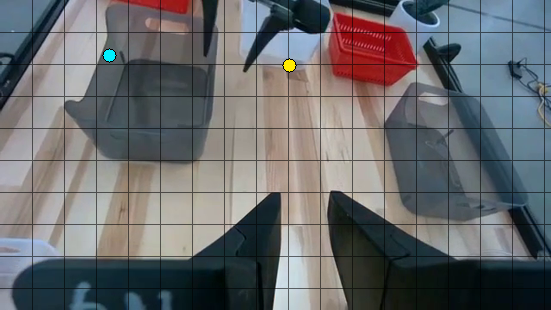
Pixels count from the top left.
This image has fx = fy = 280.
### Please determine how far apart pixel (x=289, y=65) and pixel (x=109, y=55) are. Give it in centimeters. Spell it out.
Twenty-eight centimetres.

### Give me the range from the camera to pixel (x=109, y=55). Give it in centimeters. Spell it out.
Thirty-seven centimetres.

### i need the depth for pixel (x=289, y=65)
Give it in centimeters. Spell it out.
Fifty-one centimetres.

